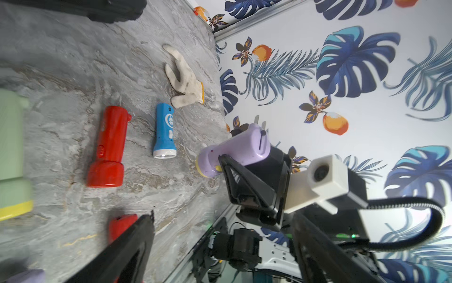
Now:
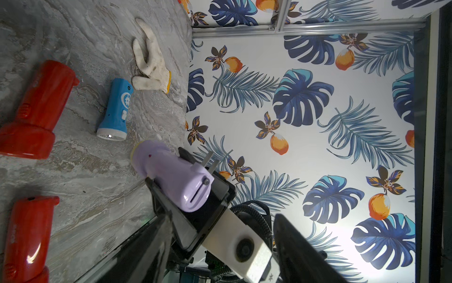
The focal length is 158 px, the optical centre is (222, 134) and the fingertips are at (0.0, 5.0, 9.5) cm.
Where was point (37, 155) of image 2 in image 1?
[115, 183]
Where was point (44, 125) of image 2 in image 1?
[115, 158]
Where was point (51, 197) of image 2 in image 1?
[131, 215]
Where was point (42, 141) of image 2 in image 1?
[116, 171]
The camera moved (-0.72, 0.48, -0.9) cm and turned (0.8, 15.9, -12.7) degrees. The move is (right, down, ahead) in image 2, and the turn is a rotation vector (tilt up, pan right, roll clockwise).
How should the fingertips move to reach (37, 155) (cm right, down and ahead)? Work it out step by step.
In image 1: (115, 183)
Lens distortion: small, but non-square pixels can throw off triangulation
Estimated depth ≈ 18.7 cm
Right of the camera ≈ -22.1 cm
Down from the camera ≈ 2.4 cm
Offset = (right, down, depth) - fingertips = (-22.1, 2.4, 18.7) - (0.0, 5.0, 9.5) = (-22.1, -2.6, 9.2) cm
Between the fingers? no
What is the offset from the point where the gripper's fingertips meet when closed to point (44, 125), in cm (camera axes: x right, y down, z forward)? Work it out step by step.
In image 1: (115, 158)
Lens distortion: small
Corrected for the turn = (115, 158) rotated by (-0.8, -15.9, 12.7) degrees = (29, 131)
Parallax in x = 29 - 44 = -15 px
Pixels from centre = 29 - 222 = -193 px
Depth = (focal length * move right - pixels from centre * move ahead) / parallax = (158 * (-0.72) - (-193) * (-0.9)) / (-15) = (-113.76 - 173.7) / (-15) = -287.46 / (-15) = 19.2 cm
Right of the camera = (x - centre x) * depth / focal length = (44 - 222) * 19.2 / 158 = -21.6 cm
Down from the camera = (y - centre y) * depth / focal length = (125 - 134) * 19.2 / 158 = -1.1 cm
Offset = (right, down, depth) - fingertips = (-21.6, -1.1, 19.2) - (0.0, 5.0, 9.5) = (-21.6, -6.1, 9.7) cm
Between the fingers? no
